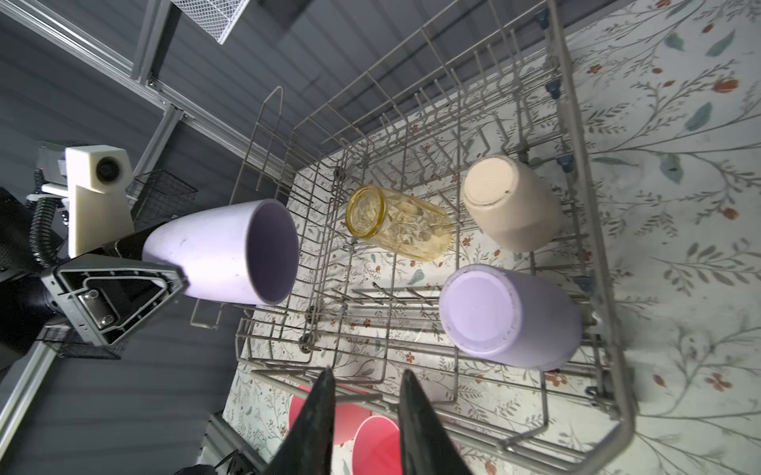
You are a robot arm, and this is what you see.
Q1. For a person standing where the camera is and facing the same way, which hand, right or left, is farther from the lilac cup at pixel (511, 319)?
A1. Left

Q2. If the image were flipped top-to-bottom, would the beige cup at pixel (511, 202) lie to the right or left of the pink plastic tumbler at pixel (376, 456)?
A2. Right

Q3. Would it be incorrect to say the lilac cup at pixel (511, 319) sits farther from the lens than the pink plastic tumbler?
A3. Yes

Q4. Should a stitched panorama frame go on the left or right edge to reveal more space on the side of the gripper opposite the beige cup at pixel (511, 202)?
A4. Left

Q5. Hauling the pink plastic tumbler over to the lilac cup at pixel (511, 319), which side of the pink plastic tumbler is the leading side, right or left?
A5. Right

